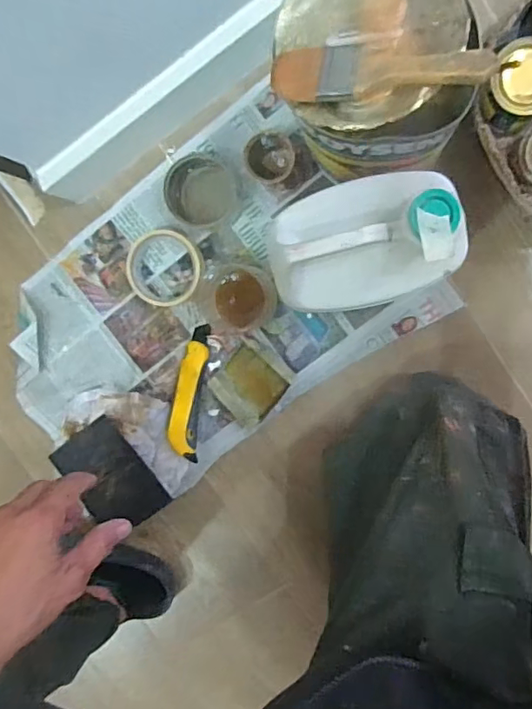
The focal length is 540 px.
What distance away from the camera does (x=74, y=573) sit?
1.217 ft

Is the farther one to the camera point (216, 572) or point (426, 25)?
point (216, 572)

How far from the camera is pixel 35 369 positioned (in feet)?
2.364

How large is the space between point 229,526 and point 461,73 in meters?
0.580

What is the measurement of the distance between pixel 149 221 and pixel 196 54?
196 mm

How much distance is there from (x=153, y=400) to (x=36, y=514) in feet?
1.102

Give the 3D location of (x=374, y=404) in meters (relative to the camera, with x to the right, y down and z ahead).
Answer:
(0.122, 0.056, 0.582)

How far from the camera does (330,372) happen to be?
2.182ft

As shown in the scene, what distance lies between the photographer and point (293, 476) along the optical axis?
0.687 meters

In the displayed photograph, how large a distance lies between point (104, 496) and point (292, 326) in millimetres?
324

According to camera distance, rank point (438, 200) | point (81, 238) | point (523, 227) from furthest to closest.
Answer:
point (81, 238), point (523, 227), point (438, 200)

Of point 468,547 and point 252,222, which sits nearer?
point 468,547

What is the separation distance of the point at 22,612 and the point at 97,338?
0.427 m

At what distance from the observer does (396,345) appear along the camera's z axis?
2.098 feet

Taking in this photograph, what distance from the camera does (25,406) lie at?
0.737 metres

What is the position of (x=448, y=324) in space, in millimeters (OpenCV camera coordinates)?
(222, -36, 626)

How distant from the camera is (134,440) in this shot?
0.693m

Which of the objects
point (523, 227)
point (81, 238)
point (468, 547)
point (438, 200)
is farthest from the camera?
point (81, 238)

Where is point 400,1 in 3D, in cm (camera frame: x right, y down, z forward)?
(10.1, -26.1, 39.8)

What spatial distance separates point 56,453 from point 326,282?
45.3cm

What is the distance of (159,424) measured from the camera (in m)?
0.702

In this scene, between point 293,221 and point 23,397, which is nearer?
point 293,221

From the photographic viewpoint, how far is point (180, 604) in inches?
29.25
